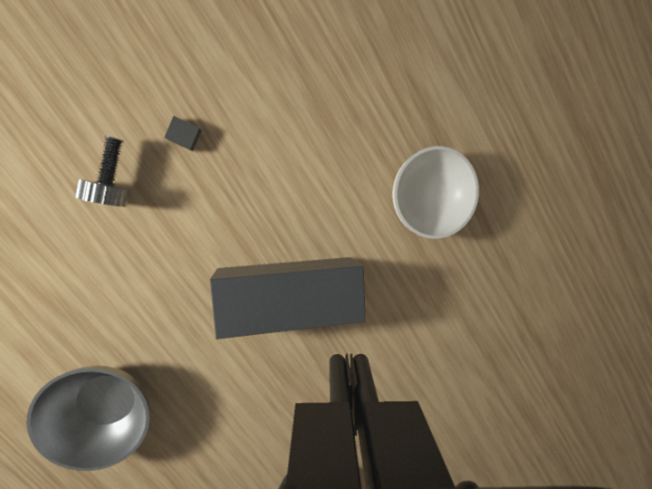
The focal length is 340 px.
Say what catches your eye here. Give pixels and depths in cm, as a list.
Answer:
- block (287, 296): 30.3 cm
- bowl (436, 192): 36.8 cm
- bolt (105, 182): 29.1 cm

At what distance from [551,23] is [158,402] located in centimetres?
58.9

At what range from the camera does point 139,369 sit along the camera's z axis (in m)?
0.339

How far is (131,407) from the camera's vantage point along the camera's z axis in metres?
0.338

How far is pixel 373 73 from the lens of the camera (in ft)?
1.125

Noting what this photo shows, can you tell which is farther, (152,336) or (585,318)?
(585,318)

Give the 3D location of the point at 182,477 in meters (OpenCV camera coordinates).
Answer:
(-0.155, 0.252, 0.362)

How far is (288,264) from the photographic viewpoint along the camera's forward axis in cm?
33.6

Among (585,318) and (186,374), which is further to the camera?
(585,318)

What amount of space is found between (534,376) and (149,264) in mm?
474

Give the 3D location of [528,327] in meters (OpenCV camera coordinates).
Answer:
(0.252, 0.103, 0.417)

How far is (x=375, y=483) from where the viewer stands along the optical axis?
0.256ft

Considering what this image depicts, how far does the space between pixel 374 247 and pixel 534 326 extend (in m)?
0.235

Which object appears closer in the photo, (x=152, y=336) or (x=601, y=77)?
(x=152, y=336)

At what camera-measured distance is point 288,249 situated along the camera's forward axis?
350 millimetres

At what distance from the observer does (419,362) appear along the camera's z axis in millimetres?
396

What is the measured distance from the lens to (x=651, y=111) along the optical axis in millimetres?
409

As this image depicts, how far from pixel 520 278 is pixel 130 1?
49.4cm
